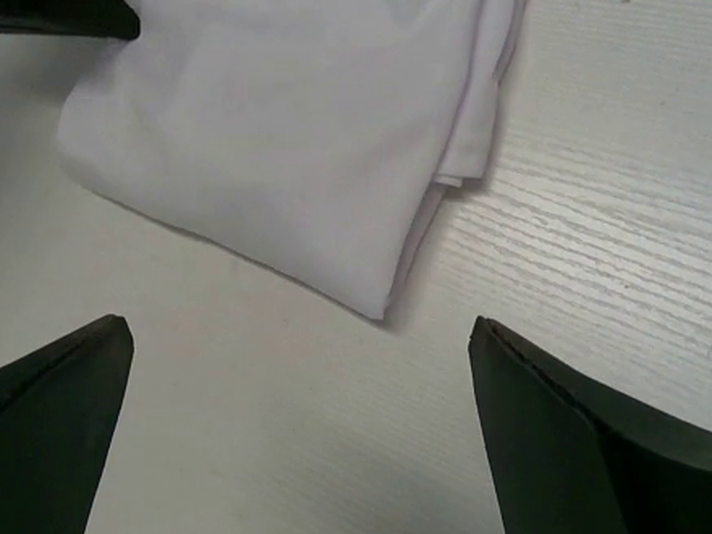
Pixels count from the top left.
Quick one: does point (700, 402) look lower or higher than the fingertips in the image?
lower

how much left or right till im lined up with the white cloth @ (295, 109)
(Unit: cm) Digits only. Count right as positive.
-1.1

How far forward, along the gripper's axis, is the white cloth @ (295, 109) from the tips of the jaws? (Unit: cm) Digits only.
18.9

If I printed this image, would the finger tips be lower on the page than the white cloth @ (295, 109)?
yes

